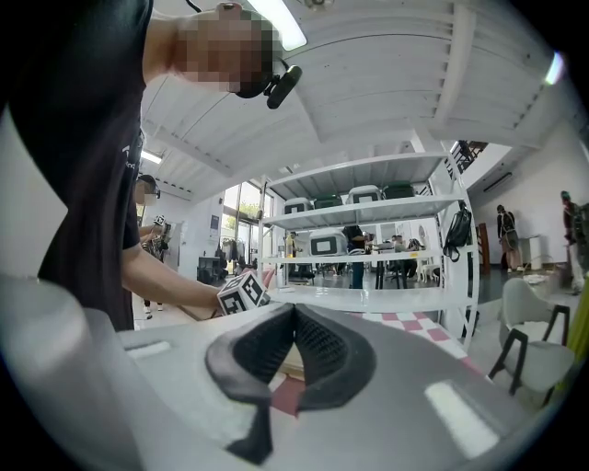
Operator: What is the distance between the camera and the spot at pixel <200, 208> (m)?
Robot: 4.26 meters
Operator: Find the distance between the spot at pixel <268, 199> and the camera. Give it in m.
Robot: 7.85 meters
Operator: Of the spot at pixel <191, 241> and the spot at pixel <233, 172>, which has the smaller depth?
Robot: the spot at pixel <233, 172>
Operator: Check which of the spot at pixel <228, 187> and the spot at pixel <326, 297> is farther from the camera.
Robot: the spot at pixel <228, 187>
